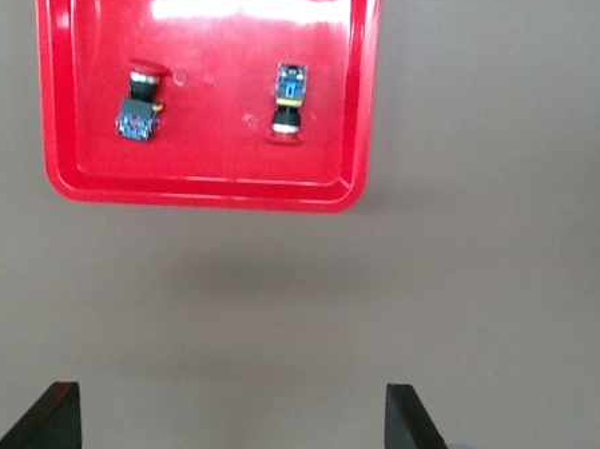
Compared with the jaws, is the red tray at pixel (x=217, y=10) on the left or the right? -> left
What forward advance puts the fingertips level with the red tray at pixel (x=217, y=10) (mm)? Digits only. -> 380
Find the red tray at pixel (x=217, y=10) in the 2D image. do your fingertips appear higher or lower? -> lower
